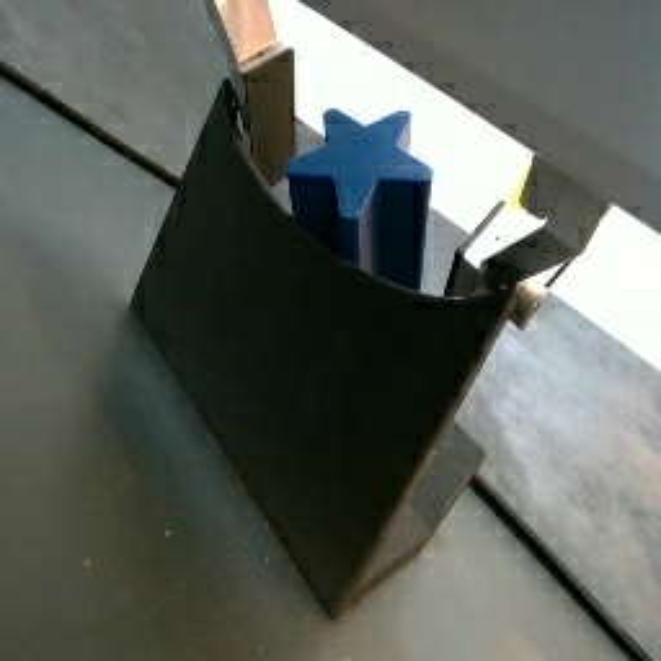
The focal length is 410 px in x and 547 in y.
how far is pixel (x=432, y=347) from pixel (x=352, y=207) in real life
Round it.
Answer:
4 cm
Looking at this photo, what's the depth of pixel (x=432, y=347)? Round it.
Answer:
10 cm
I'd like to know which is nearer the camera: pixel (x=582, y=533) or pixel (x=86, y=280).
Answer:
Pixel (x=86, y=280)
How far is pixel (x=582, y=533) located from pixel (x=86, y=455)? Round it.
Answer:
31 cm
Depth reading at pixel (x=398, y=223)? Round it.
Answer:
13 cm
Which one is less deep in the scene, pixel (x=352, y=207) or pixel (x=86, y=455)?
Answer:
Pixel (x=86, y=455)
